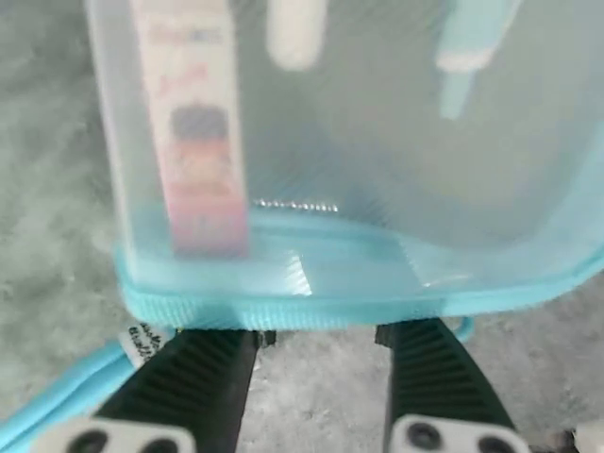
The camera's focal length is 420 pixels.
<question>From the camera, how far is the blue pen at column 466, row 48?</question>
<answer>3.5 inches</answer>
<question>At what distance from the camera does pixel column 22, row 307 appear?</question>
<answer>4.5 inches</answer>
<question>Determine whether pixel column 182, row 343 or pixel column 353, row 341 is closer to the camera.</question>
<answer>pixel column 182, row 343</answer>
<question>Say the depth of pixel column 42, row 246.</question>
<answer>4.1 inches</answer>
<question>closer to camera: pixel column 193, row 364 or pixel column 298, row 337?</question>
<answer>pixel column 193, row 364</answer>
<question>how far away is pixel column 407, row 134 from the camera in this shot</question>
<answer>4.0 inches</answer>
